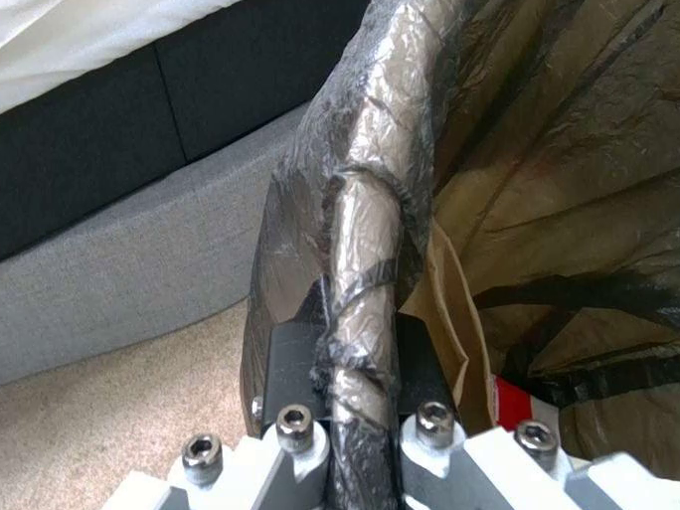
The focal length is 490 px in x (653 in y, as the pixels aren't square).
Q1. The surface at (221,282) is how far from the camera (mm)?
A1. 702 mm.

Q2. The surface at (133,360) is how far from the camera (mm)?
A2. 684 mm.

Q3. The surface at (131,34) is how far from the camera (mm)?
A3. 514 mm.

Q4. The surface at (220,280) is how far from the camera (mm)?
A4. 700 mm.

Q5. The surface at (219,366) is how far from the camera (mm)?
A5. 672 mm.

